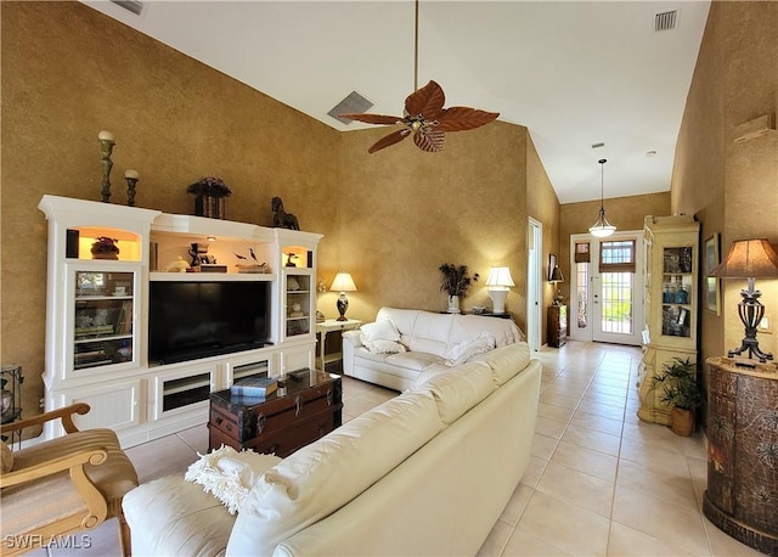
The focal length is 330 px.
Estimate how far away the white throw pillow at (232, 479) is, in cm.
135.0
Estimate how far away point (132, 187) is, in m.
3.027
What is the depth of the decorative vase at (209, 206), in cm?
362.9
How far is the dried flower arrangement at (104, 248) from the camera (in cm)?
289.1
